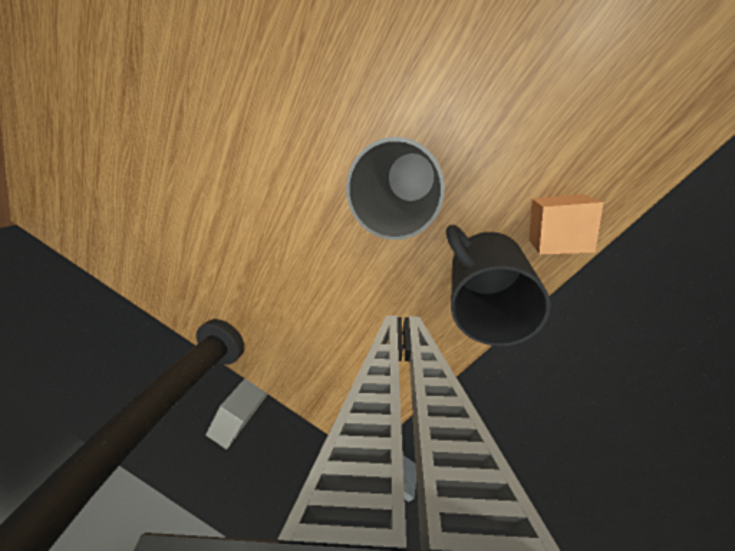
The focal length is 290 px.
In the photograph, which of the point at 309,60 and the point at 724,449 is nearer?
the point at 309,60

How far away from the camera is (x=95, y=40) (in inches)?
14.95

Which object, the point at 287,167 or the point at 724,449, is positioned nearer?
the point at 287,167

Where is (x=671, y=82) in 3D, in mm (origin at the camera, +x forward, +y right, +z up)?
(256, 265, 169)

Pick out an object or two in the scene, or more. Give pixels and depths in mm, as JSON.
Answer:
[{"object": "cube", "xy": [564, 224], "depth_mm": 279}, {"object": "mug", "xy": [494, 293], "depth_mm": 368}, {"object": "cup", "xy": [395, 188], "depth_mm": 350}]

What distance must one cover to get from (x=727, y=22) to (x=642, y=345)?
1.467m

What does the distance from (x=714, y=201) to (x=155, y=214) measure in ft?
5.390

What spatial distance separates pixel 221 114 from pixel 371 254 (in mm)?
262

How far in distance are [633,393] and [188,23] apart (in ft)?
6.473

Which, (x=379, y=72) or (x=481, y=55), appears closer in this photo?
(x=481, y=55)

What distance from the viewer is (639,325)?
1.241 metres

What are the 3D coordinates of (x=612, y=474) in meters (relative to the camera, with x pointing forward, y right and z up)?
(1.583, 1.324, -1.076)

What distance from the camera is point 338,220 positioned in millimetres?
390

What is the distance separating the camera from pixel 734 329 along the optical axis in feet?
3.785

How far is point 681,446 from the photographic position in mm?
1413

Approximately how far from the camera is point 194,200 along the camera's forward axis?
1.439 feet

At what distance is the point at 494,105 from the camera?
0.969 feet

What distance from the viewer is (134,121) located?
41.2 cm
